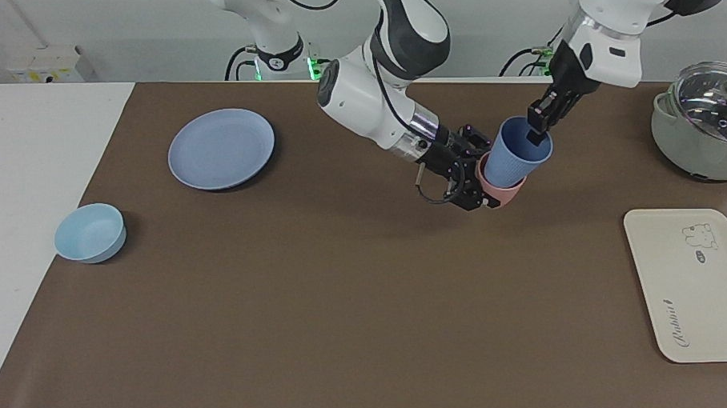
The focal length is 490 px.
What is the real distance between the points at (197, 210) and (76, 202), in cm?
25.1
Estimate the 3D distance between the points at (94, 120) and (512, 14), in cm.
137.3
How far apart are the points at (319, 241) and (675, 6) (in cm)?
73.1
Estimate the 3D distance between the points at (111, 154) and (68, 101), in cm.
22.6
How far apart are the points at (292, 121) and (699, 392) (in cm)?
98.5
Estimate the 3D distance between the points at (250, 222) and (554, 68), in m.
0.681
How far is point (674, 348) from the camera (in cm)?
86.1
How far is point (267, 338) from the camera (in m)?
0.865
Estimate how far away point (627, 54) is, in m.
0.572
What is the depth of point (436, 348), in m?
0.862
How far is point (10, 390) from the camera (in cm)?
80.6
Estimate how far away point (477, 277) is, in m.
0.943
